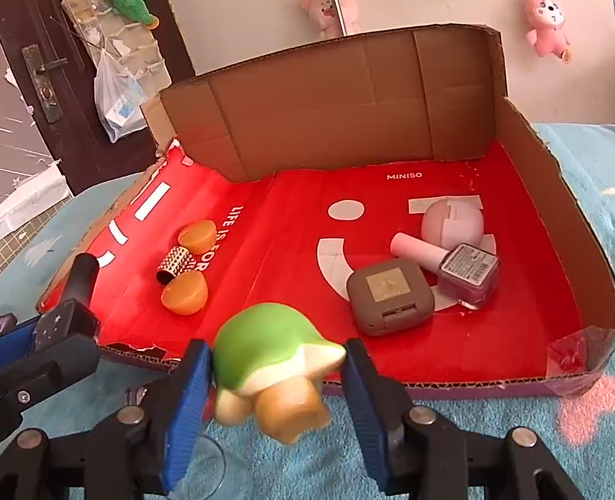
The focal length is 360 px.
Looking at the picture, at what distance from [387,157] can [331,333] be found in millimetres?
211

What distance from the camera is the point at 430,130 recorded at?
32.0cm

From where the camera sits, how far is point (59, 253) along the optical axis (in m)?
0.415

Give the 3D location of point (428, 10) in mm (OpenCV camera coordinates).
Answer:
(434, -815, 971)

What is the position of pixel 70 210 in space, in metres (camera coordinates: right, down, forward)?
(-0.427, -0.076, 0.543)

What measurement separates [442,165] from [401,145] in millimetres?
46

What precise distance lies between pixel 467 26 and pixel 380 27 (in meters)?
1.026

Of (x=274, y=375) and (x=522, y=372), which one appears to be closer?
(x=274, y=375)

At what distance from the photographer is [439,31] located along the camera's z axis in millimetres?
256

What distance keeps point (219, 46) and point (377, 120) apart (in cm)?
126.3

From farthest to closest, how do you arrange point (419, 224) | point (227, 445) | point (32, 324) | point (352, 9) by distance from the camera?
1. point (352, 9)
2. point (419, 224)
3. point (227, 445)
4. point (32, 324)

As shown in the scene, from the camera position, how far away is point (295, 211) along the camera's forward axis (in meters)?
0.328

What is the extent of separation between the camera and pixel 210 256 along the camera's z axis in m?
0.309

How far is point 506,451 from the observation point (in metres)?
0.065

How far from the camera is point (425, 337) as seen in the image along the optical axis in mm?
196

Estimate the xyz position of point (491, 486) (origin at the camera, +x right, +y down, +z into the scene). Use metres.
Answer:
(0.046, 0.056, 0.064)

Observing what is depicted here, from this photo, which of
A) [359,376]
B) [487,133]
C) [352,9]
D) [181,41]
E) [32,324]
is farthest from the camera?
[181,41]

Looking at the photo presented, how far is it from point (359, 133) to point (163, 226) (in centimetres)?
21.7

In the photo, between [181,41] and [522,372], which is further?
[181,41]

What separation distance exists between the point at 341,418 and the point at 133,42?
1.322 m

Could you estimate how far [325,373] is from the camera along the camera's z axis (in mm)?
107

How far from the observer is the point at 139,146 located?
1131 millimetres

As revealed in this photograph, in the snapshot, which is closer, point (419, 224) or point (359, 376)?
point (359, 376)
